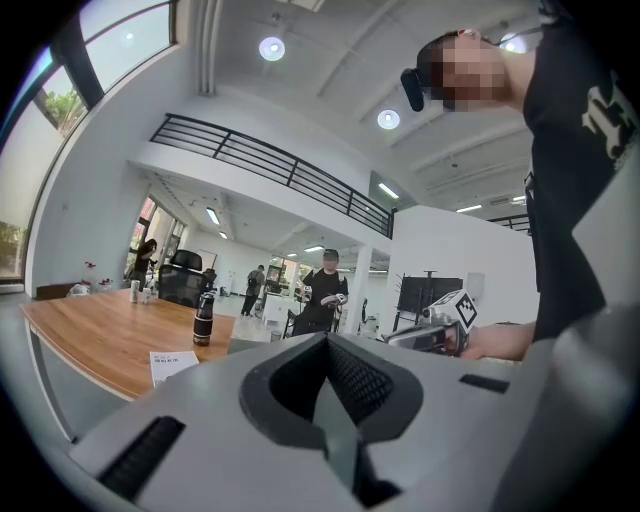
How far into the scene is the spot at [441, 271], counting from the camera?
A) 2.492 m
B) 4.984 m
A) 2.492 m
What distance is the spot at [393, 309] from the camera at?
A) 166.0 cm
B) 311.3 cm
B) 311.3 cm
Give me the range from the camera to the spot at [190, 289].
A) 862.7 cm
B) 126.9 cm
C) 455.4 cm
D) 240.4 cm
B) 126.9 cm
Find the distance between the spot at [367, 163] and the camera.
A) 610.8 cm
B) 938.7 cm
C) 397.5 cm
C) 397.5 cm
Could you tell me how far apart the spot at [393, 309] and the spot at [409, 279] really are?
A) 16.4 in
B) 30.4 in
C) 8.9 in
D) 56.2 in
B) 30.4 in
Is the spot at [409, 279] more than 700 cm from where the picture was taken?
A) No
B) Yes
A) No
